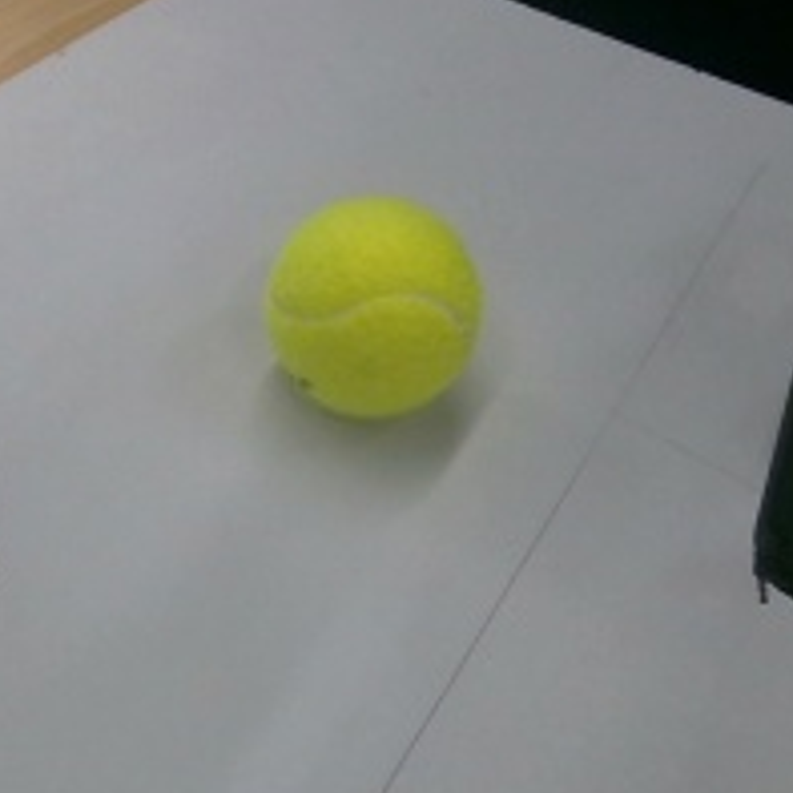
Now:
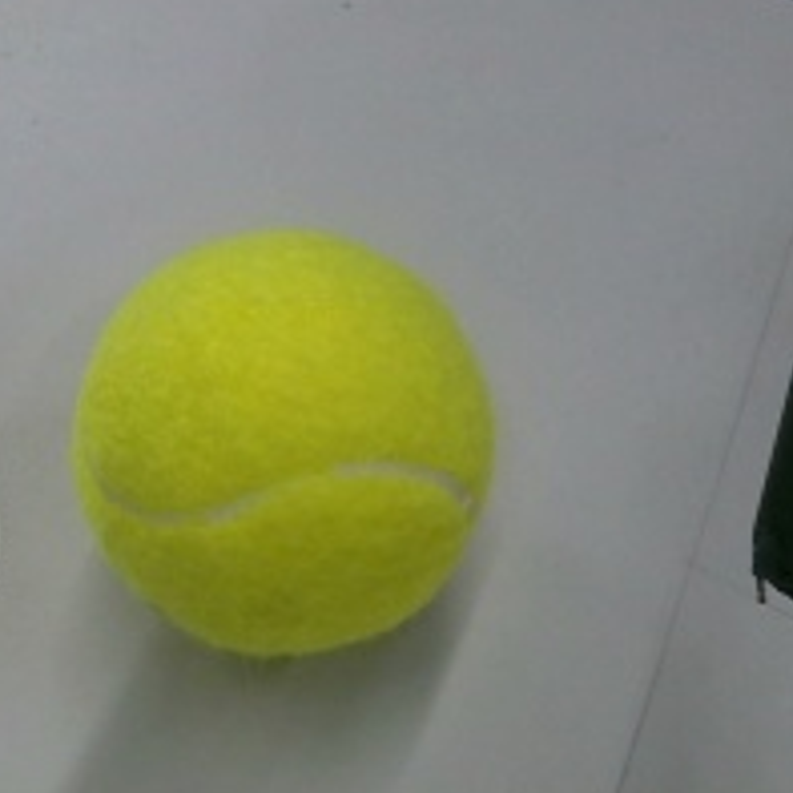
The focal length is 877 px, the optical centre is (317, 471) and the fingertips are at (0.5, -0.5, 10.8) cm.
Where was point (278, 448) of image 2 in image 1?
[370, 282]
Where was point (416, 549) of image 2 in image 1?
[434, 341]
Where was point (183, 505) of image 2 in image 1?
[324, 311]
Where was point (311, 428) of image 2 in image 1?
[387, 274]
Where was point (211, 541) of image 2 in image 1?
[336, 328]
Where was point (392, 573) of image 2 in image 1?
[422, 352]
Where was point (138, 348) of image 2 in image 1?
[307, 242]
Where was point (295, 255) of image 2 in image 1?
[383, 204]
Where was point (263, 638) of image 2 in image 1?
[358, 387]
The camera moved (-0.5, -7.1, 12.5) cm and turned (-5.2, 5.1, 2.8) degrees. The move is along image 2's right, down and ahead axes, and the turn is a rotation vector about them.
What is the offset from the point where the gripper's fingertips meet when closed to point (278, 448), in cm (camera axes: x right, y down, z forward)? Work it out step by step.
In image 1: (370, 282)
Lens distortion: small
With the camera's turn undone = (370, 282) rotated by (5.2, -5.1, -2.8) degrees = (281, 197)
Disparity in y = 197 − 448 = -251 px
Pixels from centre = 197 − 471 = -274 px
Depth = (focal length × move down − pixels from centre × move ahead) / disparity = (877 × (-7.1) − (-274) × 12.5) / (-251) = (-6226.7 − (-3425)) / (-251) = -2801.7 / (-251) = 11.2 cm
Right of the camera = (x − centre x) × depth / focal length = (278 − 317) × 11.2 / 877 = -0.5 cm
Down from the camera = (y − centre y) × depth / focal length = (448 − 471) × 11.2 / 877 = -0.3 cm
From the fingertips = (right, down, depth) − fingertips = (-0.5, -0.3, 11.2) − (0.5, -0.5, 10.8) = (-1.0, 0.2, 0.4) cm
Between the fingers? yes
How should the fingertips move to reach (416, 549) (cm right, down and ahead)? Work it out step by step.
In image 1: (434, 341)
Lens distortion: small
With the camera's turn undone = (434, 341) rotated by (5.2, -5.1, -2.8) degrees = (348, 256)
Disparity in y = 256 − 549 = -293 px
Pixels from centre = 256 − 471 = -215 px
Depth = (focal length × move down − pixels from centre × move ahead) / disparity = (877 × (-7.1) − (-215) × 12.5) / (-293) = (-6226.7 − (-2687.5)) / (-293) = -3539.2 / (-293) = 12.1 cm
Right of the camera = (x − centre x) × depth / focal length = (416 − 317) × 12.1 / 877 = 1.4 cm
Down from the camera = (y − centre y) × depth / focal length = (549 − 471) × 12.1 / 877 = 1.1 cm
From the fingertips = (right, down, depth) − fingertips = (1.4, 1.1, 12.1) − (0.5, -0.5, 10.8) = (0.9, 1.6, 1.3) cm
Between the fingers? no
